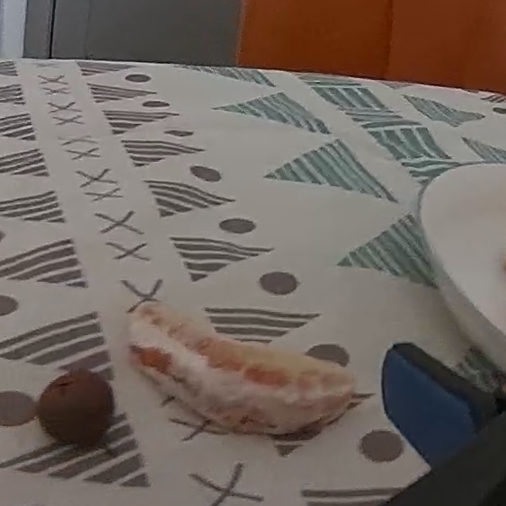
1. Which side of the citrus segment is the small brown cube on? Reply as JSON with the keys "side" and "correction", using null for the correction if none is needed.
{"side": "left", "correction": "The small brown object is round, not a cube."}
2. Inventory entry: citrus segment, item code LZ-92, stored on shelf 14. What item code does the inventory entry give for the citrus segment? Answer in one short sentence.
The item code is LZ-92.
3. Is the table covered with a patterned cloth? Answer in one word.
Yes
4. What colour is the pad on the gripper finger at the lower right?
Blue
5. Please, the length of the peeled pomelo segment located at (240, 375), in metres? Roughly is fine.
0.08 m
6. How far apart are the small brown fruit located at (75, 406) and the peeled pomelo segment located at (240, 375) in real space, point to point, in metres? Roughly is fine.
0.06 m
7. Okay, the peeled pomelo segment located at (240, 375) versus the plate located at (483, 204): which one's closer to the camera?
the peeled pomelo segment
